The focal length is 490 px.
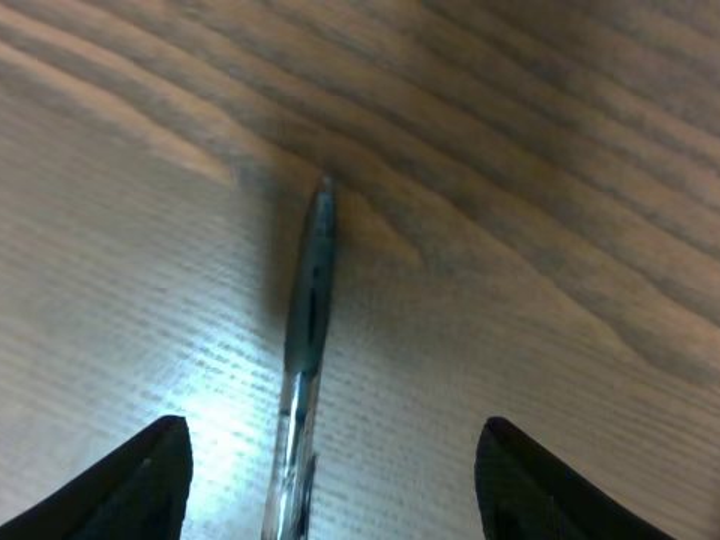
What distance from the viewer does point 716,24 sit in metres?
0.144

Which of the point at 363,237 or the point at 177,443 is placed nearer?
the point at 177,443

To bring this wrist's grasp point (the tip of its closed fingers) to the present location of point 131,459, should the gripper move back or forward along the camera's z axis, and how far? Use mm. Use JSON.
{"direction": "back", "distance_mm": 24}

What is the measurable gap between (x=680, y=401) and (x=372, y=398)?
0.318 feet

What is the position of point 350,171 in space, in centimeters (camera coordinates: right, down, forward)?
(-0.3, -2.9, 14.3)

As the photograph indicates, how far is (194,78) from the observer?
0.452ft

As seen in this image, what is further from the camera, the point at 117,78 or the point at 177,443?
the point at 117,78

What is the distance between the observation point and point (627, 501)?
0.532 ft

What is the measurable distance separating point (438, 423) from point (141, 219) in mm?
111

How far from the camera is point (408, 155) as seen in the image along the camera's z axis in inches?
5.66

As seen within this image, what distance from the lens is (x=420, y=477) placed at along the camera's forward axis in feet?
0.516

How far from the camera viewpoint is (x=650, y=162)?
0.148 meters

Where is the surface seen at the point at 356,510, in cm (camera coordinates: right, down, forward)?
(-0.1, 7.8, 15.8)

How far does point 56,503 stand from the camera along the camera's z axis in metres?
0.058

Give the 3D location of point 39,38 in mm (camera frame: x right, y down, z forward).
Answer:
(-92, -67, 134)

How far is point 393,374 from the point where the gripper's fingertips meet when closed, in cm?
6.0

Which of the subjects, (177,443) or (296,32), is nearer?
(177,443)

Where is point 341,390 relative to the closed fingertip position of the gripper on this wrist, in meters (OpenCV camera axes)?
(0.001, 0.004, 0.057)

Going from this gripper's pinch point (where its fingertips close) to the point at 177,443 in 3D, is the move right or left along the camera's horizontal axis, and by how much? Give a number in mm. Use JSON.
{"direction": "left", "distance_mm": 27}

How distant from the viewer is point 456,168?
145mm

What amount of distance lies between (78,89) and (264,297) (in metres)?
0.082

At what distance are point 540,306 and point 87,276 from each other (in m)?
0.139

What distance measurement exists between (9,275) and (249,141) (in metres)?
0.085

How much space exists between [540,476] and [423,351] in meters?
0.081

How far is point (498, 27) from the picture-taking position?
0.140m
